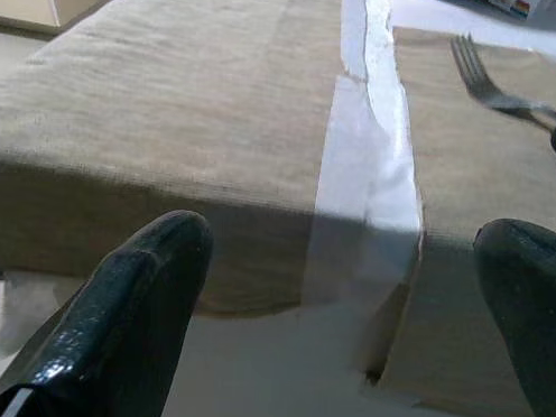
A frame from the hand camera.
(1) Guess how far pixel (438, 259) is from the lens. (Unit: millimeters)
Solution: Along the camera's viewing axis, pixel (438, 259) is 192 mm out.
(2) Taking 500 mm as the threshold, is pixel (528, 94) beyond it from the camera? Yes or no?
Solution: no
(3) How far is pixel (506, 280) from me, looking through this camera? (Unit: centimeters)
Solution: The distance between the lens and pixel (506, 280) is 8.6 cm.
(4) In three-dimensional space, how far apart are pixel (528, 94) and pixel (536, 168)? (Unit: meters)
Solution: The 3D distance between pixel (528, 94) and pixel (536, 168) comes to 0.088 m.
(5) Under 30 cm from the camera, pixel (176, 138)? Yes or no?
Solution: yes
